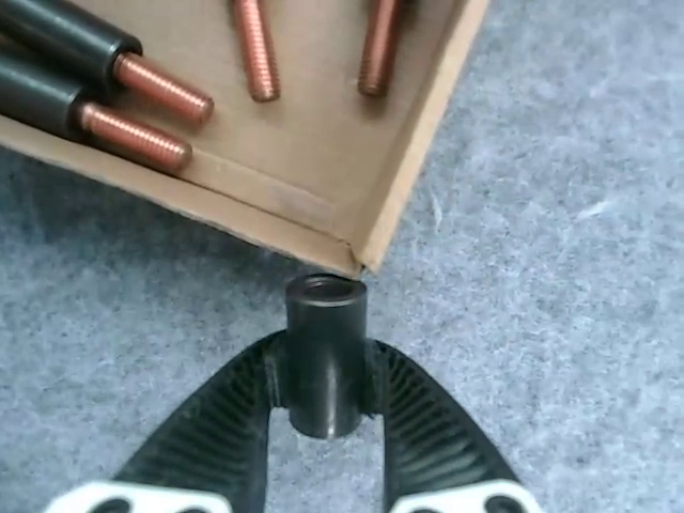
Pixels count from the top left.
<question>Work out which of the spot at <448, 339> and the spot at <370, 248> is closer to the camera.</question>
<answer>The spot at <370, 248> is closer.</answer>
